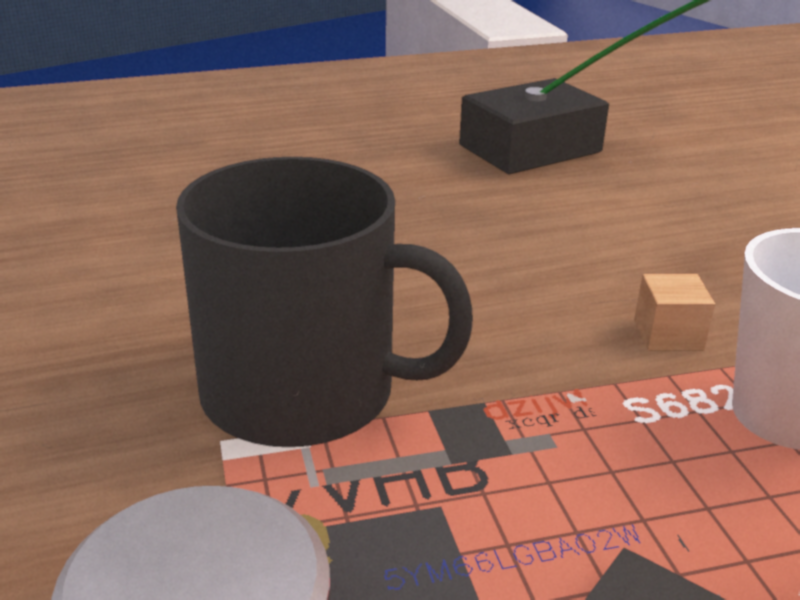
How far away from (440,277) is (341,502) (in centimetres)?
9.7

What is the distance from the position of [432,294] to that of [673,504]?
7.21 inches

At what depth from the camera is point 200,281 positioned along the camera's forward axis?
1.176 feet

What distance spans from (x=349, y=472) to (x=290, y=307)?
0.246ft

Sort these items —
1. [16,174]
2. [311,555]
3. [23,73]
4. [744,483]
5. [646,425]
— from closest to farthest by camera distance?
1. [311,555]
2. [744,483]
3. [646,425]
4. [16,174]
5. [23,73]

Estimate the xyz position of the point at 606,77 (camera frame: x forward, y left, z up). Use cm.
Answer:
(82.0, -18.5, 20.0)

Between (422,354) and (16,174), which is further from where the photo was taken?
(16,174)

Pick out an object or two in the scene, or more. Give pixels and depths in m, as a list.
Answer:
- mug (304,306): 0.350 m

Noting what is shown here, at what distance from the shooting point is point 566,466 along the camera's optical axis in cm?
38.0

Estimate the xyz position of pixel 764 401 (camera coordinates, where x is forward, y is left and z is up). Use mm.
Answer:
(387, -154, -43)

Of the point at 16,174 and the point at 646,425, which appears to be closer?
the point at 646,425

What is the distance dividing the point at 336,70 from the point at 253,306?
515mm

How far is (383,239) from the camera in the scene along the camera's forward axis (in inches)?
14.25

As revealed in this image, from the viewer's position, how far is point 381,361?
393mm

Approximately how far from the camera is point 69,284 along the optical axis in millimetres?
498

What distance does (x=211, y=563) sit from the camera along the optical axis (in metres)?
0.287

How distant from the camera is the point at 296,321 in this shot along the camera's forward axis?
0.353 metres

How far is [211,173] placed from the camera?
39.4 centimetres
